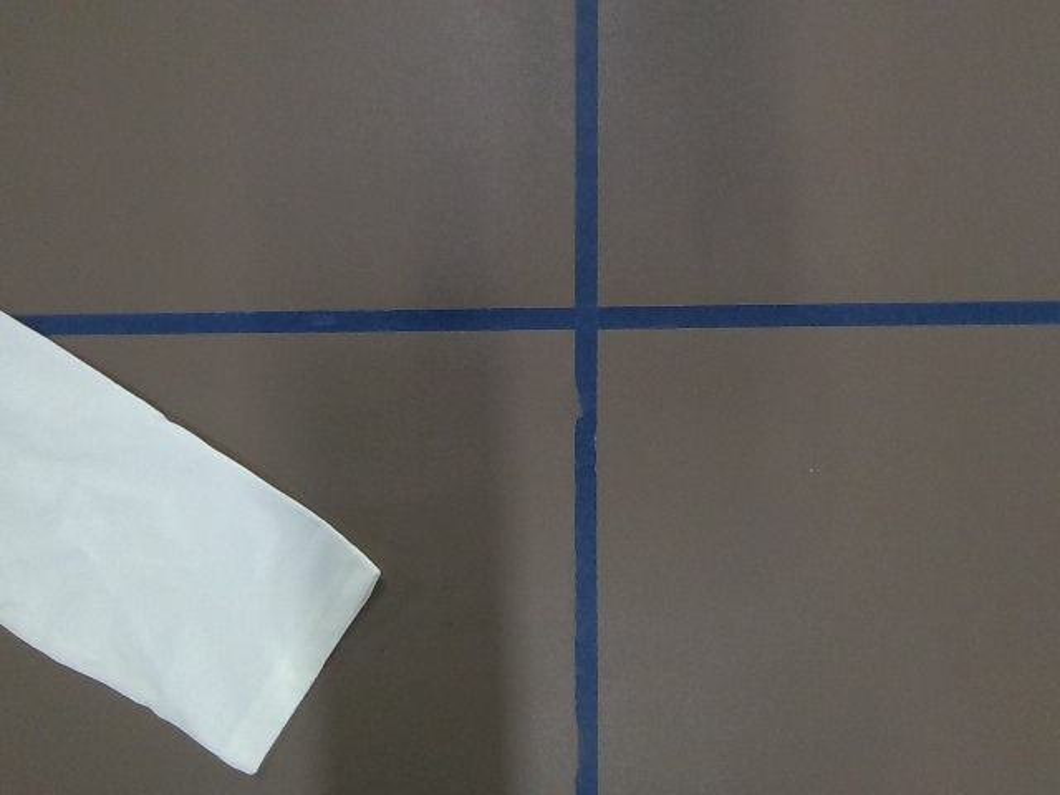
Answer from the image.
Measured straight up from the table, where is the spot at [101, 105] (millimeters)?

Its height is 0 mm.

